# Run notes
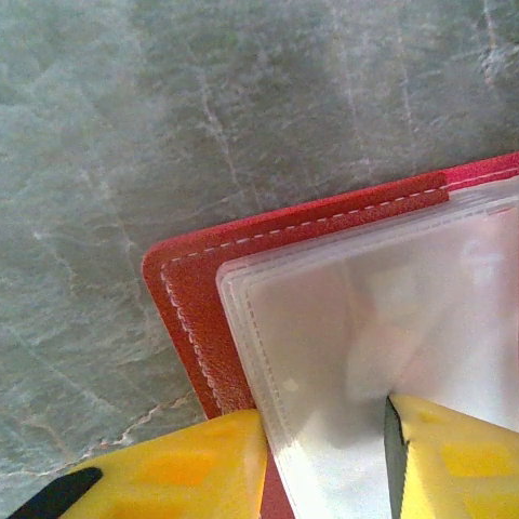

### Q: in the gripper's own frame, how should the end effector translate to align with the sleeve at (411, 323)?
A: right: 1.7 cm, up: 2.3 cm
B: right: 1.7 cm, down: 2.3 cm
A

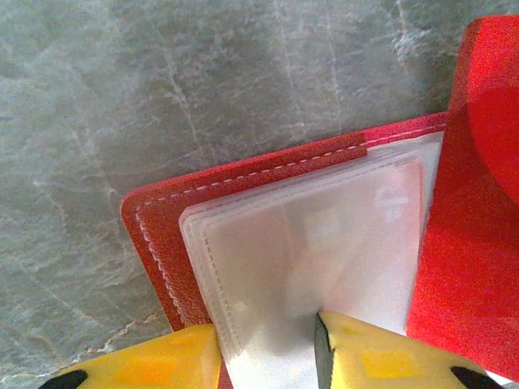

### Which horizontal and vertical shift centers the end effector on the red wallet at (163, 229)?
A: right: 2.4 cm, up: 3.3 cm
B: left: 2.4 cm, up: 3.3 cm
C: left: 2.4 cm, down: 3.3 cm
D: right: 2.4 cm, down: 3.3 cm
B

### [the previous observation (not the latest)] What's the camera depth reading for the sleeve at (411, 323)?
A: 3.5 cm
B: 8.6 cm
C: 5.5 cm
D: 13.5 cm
B

